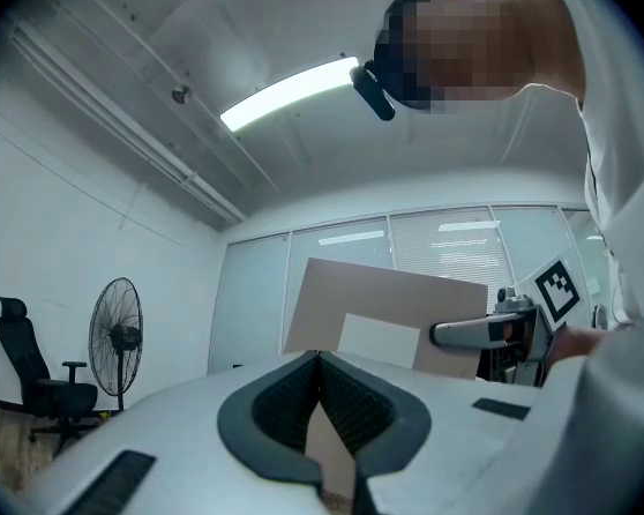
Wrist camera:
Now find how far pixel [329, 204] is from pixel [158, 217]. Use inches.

approximately 88.3 inches

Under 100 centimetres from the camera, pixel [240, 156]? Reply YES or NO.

NO

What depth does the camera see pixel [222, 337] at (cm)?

approximately 190.1 centimetres

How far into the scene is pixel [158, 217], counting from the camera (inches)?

approximately 68.1 inches

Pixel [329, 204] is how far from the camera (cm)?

approximately 215.1 centimetres

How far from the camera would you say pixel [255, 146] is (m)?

approximately 2.416 metres

